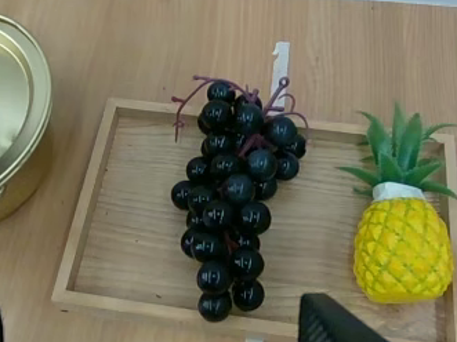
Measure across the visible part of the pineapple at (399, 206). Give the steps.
True size ≈ 12.0 cm
Edge pixels: (394, 115), (405, 301)
Size in pixels = √((405 - 394)² + (301 - 115)²) = 186 px
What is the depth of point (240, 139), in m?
0.371
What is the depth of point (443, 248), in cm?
30.9
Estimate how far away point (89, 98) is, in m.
0.443
